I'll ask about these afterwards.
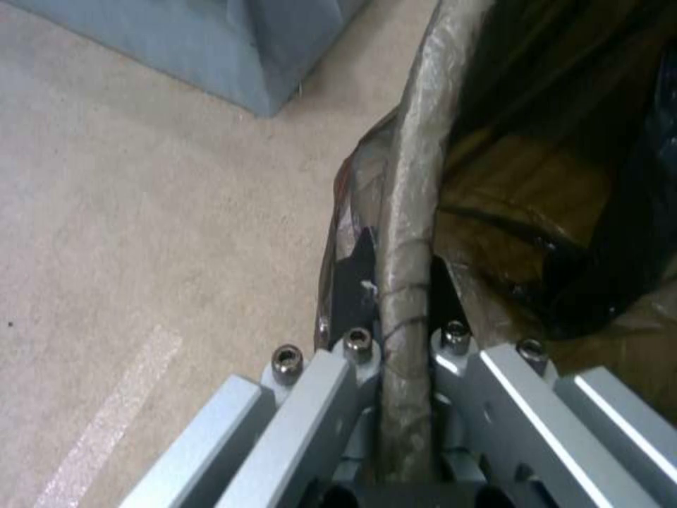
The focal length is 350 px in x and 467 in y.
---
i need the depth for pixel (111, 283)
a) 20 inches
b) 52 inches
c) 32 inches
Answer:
a
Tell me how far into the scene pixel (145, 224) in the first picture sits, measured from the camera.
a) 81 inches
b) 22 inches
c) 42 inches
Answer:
b
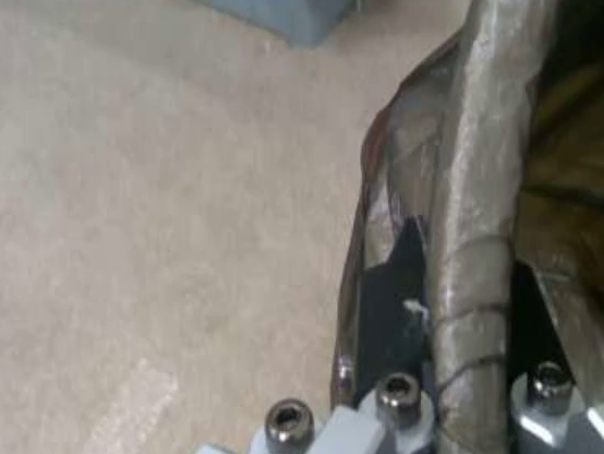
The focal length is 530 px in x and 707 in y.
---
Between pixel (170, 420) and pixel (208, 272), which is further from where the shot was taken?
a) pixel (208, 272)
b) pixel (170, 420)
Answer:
a
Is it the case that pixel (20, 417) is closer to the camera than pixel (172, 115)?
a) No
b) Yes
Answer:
b
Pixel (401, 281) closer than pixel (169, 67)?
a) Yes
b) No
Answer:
a
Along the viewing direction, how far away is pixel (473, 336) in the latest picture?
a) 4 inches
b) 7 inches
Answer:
a
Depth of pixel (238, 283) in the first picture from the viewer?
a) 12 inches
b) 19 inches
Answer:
b
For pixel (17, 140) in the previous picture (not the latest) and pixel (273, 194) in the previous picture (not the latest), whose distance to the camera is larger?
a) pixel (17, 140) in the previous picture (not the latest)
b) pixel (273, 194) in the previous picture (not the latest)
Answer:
a
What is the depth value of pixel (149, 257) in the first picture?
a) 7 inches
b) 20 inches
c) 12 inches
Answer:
b
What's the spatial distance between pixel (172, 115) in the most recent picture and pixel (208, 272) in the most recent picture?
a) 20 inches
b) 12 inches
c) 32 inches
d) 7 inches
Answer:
d
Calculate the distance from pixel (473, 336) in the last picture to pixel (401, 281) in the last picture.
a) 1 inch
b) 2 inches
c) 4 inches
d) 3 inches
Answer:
a
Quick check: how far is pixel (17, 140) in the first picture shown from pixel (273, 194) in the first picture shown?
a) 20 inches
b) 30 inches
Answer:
a
